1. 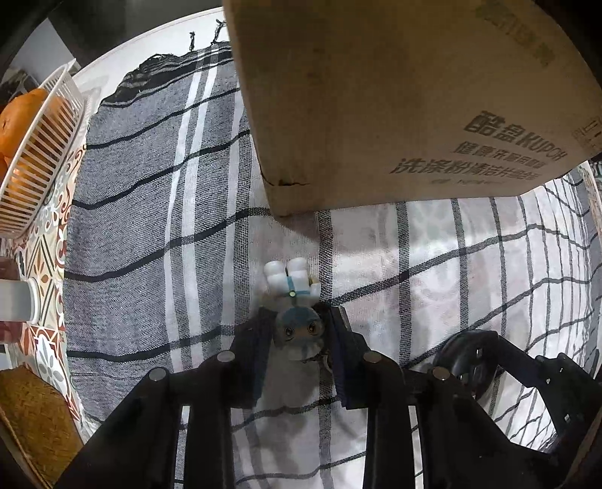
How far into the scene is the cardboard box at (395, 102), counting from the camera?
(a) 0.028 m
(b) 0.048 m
b
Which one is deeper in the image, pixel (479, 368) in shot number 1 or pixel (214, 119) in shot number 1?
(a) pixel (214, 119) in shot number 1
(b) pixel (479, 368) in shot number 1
a
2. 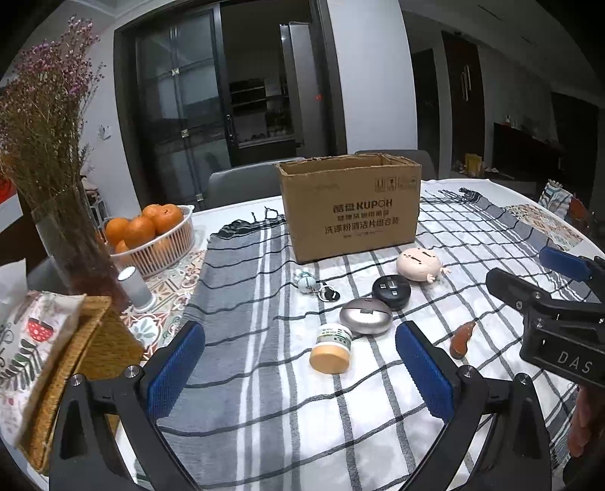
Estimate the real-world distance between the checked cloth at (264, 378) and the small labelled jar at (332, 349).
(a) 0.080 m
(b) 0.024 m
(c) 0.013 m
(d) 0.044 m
a
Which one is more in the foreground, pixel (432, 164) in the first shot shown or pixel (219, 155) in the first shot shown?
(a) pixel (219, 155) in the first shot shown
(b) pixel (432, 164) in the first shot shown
b
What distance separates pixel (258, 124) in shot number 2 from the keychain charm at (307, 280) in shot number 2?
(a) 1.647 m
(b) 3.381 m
b
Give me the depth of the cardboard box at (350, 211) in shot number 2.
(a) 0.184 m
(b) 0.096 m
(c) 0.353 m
c
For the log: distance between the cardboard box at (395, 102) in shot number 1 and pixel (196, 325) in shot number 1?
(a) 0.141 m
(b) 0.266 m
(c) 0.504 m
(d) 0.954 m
a
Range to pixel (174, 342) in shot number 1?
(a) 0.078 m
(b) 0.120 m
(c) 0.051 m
b
